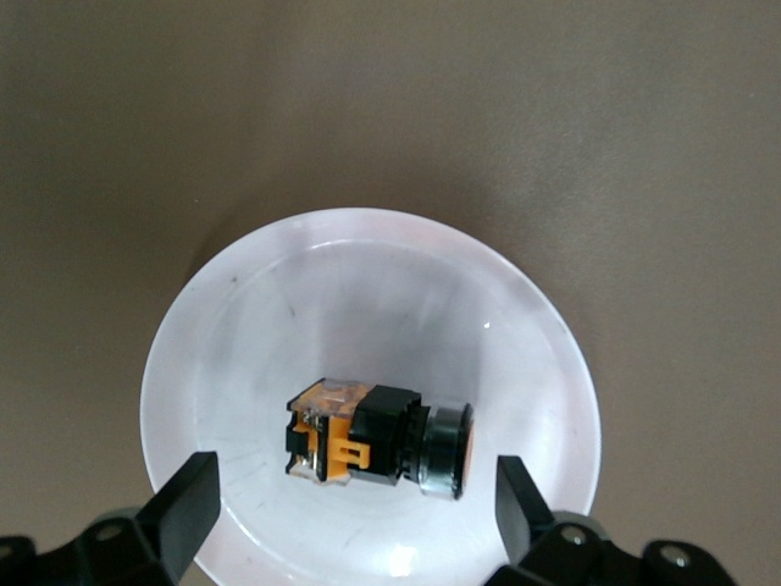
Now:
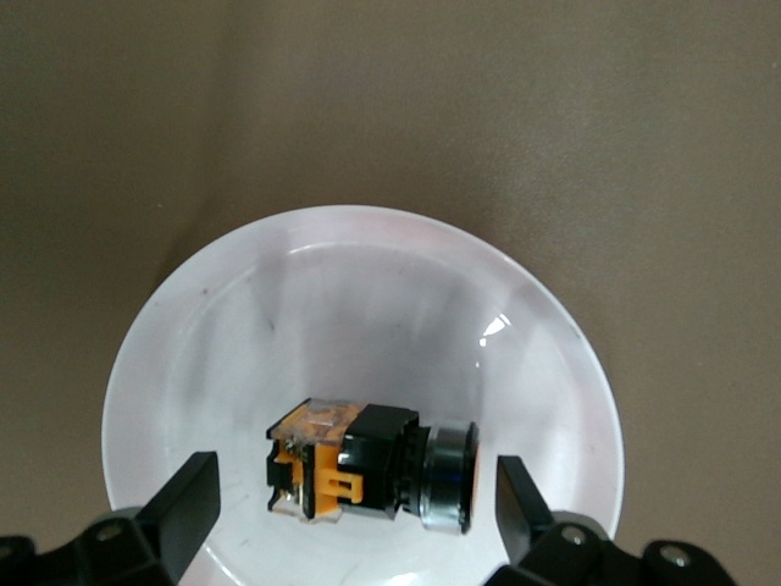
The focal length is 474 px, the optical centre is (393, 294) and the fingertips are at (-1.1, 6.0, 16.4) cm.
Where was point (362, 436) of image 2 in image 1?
[370, 411]
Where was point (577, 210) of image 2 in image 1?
[570, 219]
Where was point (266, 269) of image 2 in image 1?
[289, 261]
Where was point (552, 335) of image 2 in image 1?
[542, 330]
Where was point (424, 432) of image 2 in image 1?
[424, 411]
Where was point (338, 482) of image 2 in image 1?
[348, 450]
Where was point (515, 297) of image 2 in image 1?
[511, 294]
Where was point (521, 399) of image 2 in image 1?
[513, 385]
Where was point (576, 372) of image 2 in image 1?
[563, 364]
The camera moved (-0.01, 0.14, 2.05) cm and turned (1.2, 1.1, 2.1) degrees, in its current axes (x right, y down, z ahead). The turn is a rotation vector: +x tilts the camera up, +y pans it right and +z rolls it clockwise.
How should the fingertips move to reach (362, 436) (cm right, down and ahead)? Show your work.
In image 1: (370, 411)
Lens distortion: small
Without the rotation = (370, 411) rotated by (-1.2, -1.1, -2.1) degrees = (365, 423)
Parallax in y = 423 − 436 = -13 px
Pixels from centre = 423 − 294 = 129 px
Depth = (focal length × move down − pixels from centre × move ahead) / parallax = (474 × 0.14 − 129 × 2.05) / (-13) = (66.36 − 264.45) / (-13) = -198.09 / (-13) = 15.2 cm
Right of the camera = (x − centre x) × depth / focal length = (362 − 393) × 15.2 / 474 = -1.0 cm
Down from the camera = (y − centre y) × depth / focal length = (436 − 294) × 15.2 / 474 = 4.6 cm
Offset = (right, down, depth) − fingertips = (-1.0, 4.6, 15.2) − (-1.1, 6.0, 16.4) = (0.1, -1.4, -1.2) cm
Would closing now pinch that exact spot? maybe
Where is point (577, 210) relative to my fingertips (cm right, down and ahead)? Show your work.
In image 1: (570, 219)
Lens distortion: small
Without the rotation = (570, 219) rotated by (-1.2, -1.1, -2.1) degrees = (557, 223)
Parallax in x = 557 − 577 = -20 px
Pixels from centre = 557 − 393 = 164 px
Depth = (focal length × move right − pixels from centre × move ahead) / parallax = (474 × (-0.01) − 164 × 2.05) / (-20) = (-4.74 − 336.2) / (-20) = -340.94 / (-20) = 17.0 cm
Right of the camera = (x − centre x) × depth / focal length = (577 − 393) × 17.0 / 474 = 6.6 cm
Down from the camera = (y − centre y) × depth / focal length = (210 − 294) × 17.0 / 474 = -3.0 cm
Offset = (right, down, depth) − fingertips = (6.6, -3.0, 17.0) − (-1.1, 6.0, 16.4) = (7.7, -9.0, 0.6) cm
Would closing now pinch that exact spot? no
